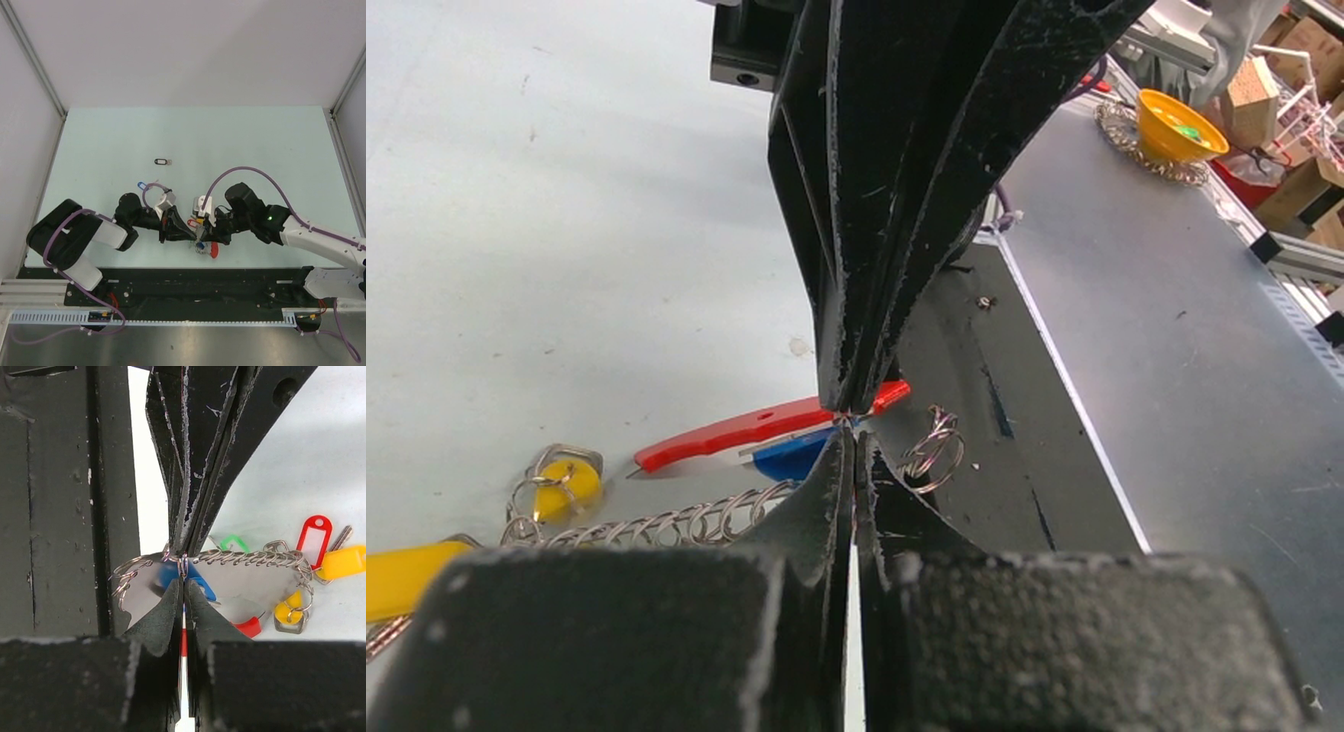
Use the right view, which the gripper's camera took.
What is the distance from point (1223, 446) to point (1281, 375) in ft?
0.501

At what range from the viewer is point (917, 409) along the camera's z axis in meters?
0.327

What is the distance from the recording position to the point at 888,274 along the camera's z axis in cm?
13.5

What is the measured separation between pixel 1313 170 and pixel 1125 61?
5.015ft

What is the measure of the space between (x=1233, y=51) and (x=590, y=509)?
1.462 metres

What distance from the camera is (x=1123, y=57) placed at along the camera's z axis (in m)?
1.160

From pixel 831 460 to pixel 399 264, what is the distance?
261 millimetres

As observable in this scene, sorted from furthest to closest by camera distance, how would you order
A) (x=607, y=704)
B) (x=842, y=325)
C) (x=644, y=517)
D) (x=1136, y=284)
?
(x=1136, y=284)
(x=644, y=517)
(x=842, y=325)
(x=607, y=704)

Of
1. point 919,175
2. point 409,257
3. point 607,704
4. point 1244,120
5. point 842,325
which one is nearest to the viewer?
point 607,704

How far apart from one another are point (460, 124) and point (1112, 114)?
28.45 inches

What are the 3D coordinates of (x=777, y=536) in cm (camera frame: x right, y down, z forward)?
(-1.1, 2.3, 8.2)

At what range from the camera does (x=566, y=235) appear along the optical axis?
1.032ft

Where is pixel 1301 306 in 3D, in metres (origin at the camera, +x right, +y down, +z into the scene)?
(0.462, -0.067, 0.618)

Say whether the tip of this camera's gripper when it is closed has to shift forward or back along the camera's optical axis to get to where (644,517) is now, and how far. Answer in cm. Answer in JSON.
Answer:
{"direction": "forward", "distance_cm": 8.9}

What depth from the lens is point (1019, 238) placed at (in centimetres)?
48.8

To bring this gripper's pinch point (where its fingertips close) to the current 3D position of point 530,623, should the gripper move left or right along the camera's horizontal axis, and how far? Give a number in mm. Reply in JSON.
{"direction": "left", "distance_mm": 16}

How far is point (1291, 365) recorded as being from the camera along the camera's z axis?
1.726 ft

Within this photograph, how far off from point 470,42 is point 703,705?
49.2 cm

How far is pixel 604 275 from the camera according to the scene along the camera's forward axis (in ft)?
1.009

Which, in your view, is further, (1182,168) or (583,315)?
(1182,168)

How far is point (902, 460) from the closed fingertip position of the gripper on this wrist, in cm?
15.8

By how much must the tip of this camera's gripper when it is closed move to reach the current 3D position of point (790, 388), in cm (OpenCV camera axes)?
(-3.4, -0.9, 15.8)

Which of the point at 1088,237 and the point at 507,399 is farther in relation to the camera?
the point at 1088,237

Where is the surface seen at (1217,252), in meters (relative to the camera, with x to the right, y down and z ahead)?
(0.378, -0.126, 0.626)

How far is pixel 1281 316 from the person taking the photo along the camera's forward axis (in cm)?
58.4

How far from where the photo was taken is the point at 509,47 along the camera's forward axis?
398 millimetres
